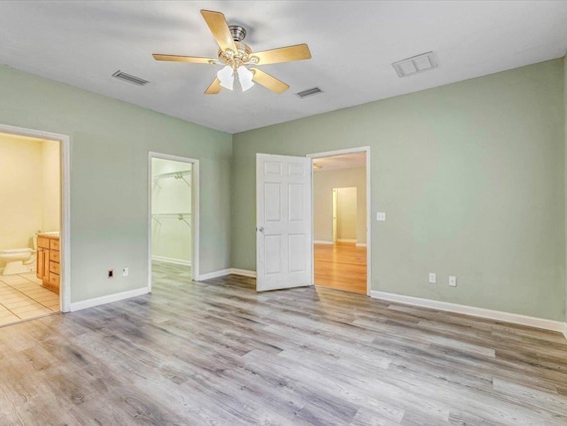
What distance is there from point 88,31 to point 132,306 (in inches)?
121

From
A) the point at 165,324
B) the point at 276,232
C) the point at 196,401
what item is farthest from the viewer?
the point at 276,232

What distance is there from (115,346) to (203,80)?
2.96 meters

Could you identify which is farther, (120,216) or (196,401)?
(120,216)

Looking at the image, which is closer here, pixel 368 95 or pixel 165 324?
pixel 165 324

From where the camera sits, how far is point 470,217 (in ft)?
11.6

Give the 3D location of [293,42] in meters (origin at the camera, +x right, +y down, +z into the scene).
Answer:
(0.09, -1.57, 2.71)

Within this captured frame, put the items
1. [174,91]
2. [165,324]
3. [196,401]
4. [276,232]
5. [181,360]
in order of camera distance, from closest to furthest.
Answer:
[196,401], [181,360], [165,324], [174,91], [276,232]

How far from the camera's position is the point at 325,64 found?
314cm

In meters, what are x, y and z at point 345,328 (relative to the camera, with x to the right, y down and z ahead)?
(0.64, 1.21, 3.10)

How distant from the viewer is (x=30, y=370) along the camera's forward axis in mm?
2231

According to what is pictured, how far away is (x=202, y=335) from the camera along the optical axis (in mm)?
2897

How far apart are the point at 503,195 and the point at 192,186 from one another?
449 centimetres

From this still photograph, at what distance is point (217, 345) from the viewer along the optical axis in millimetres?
2682

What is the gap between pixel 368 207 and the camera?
428 cm

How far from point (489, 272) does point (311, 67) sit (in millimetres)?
3070

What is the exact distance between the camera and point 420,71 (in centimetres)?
331

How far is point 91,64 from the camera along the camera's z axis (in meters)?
3.03

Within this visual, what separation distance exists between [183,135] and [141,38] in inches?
93.2

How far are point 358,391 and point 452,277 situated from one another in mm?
2279

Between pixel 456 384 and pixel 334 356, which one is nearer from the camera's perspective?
pixel 456 384

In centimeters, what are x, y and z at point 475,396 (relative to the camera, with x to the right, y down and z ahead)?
(127, 122, 198)

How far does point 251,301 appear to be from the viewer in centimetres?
401
